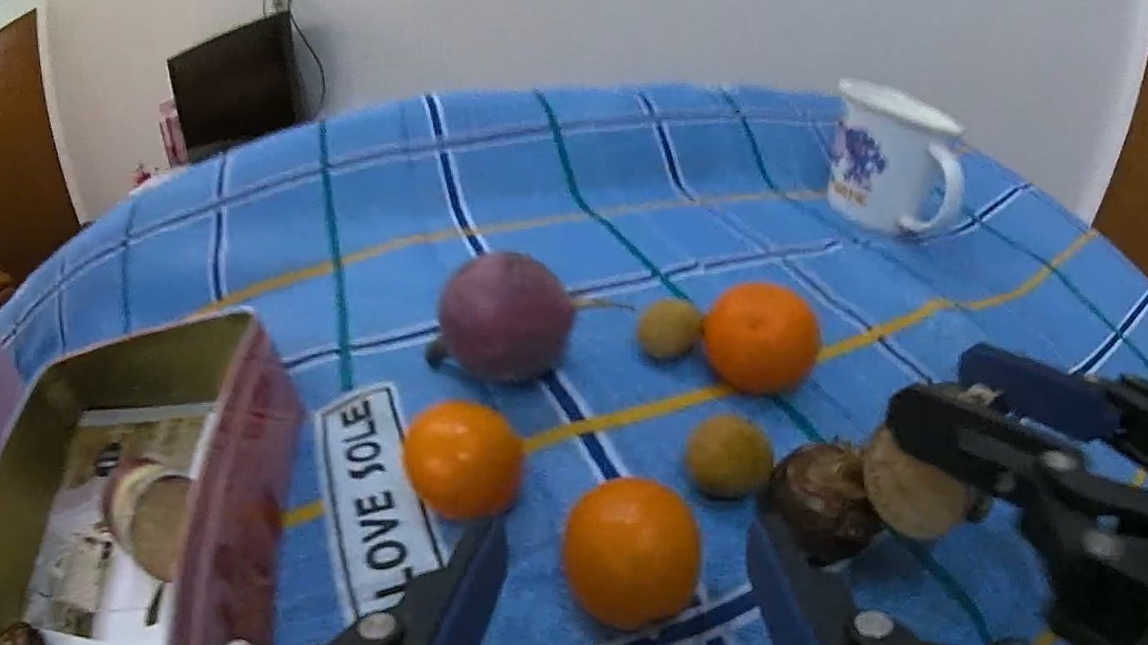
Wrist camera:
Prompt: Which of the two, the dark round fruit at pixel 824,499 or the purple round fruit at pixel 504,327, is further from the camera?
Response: The purple round fruit.

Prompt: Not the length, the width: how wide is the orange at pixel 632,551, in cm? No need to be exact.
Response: About 4 cm.

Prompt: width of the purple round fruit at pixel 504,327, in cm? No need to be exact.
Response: About 5 cm.

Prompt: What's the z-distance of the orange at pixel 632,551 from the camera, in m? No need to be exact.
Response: About 0.12 m.

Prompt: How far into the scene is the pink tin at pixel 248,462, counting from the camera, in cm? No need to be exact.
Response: About 13 cm.

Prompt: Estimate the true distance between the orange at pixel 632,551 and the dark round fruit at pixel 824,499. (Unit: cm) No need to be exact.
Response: About 6 cm.

